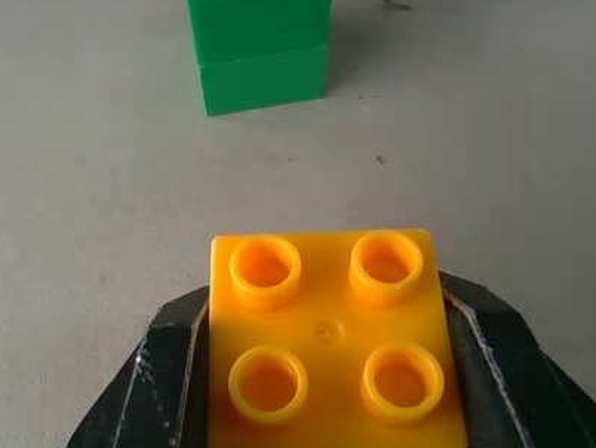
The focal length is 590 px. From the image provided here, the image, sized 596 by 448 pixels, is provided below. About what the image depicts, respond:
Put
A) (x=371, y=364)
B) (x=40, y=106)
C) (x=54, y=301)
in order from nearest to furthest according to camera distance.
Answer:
(x=371, y=364) < (x=54, y=301) < (x=40, y=106)

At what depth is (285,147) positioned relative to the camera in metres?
0.15

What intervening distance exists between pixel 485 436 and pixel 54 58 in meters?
0.15

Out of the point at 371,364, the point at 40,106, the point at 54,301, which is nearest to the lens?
the point at 371,364

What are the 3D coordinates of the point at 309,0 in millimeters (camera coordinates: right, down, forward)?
(2, -50, 134)

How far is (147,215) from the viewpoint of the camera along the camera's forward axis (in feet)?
0.46

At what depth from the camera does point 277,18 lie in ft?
0.45

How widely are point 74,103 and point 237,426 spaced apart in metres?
0.12

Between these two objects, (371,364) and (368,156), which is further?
(368,156)

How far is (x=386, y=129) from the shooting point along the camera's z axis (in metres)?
0.15

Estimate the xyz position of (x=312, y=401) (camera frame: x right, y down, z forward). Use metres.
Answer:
(0.002, 0.023, 0.076)

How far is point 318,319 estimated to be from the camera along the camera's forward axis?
81mm

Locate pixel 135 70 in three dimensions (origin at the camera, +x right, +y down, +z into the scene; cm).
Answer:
(-4.5, -4.2, 16.3)

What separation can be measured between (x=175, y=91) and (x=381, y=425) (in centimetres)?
11.5

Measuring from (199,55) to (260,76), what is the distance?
0.65 inches

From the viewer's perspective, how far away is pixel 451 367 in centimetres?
7.8

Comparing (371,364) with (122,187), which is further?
(122,187)

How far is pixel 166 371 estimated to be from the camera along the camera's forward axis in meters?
0.07

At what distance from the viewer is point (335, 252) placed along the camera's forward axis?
87 millimetres

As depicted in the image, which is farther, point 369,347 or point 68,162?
point 68,162

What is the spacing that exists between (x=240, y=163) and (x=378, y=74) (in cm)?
4.6

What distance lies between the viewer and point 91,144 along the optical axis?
0.495 feet
